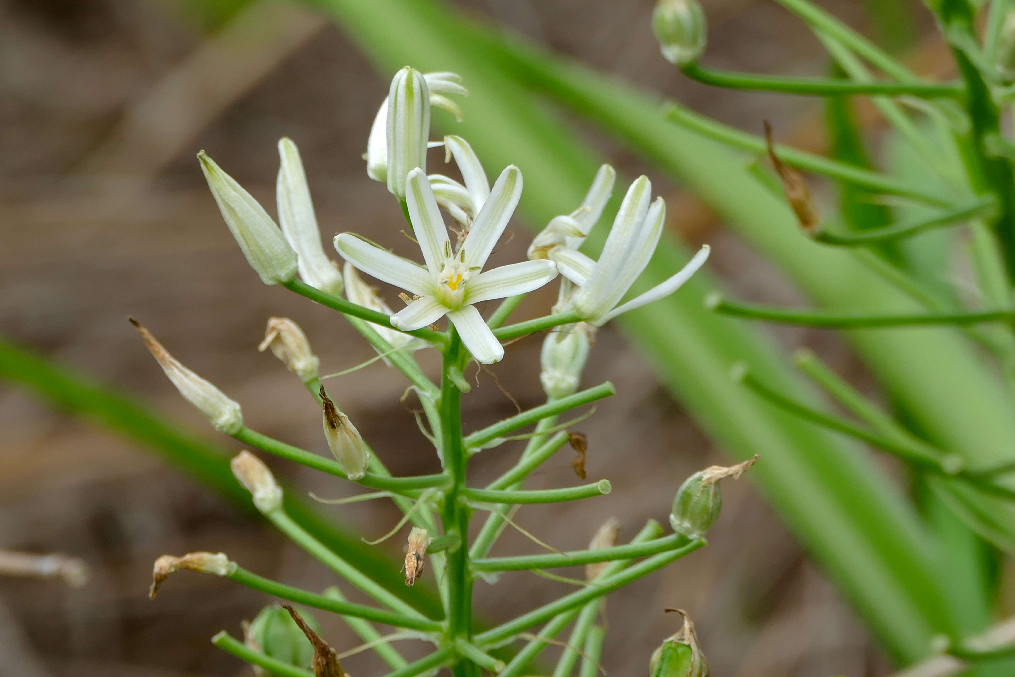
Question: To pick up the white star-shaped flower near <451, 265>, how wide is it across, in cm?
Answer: 2.0 centimeters

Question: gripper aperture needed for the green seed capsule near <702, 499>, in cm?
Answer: 0.4 centimeters

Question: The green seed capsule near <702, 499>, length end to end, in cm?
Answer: 1.1 centimeters

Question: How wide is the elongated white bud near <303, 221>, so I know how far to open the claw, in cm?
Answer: 0.4 centimeters

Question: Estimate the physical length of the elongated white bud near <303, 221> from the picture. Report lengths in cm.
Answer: 1.6 centimeters

